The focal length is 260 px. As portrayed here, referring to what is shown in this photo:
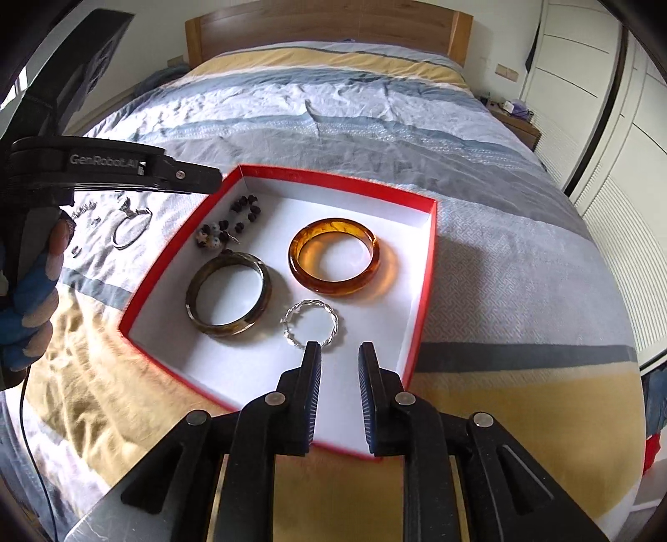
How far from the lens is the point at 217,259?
0.207 metres

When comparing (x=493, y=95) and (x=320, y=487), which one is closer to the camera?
(x=320, y=487)

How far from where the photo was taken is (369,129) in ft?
1.263

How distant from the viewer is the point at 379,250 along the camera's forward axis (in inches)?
8.13

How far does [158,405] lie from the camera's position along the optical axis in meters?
0.133

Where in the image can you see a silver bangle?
(131, 227)

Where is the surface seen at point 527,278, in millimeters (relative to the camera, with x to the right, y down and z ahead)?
(191, -6, 210)

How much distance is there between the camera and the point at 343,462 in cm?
12.6

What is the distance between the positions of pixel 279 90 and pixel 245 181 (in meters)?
0.546

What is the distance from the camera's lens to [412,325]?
0.596 feet

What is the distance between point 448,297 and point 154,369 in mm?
241

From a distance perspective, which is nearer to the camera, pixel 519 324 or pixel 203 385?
pixel 203 385

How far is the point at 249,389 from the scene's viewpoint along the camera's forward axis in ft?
0.523

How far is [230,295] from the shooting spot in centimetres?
19.7

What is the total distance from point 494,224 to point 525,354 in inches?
6.12

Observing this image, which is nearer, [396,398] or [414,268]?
[396,398]

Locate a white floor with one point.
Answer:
(379, 340)

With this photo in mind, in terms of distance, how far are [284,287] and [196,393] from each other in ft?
0.348

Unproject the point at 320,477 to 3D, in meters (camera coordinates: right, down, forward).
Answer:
(-0.011, 0.113, 0.120)

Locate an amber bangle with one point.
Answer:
[334, 257]

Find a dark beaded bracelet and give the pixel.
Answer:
[234,223]

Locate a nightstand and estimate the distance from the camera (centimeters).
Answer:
(517,121), 99.0 centimeters

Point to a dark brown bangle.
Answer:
[228,294]
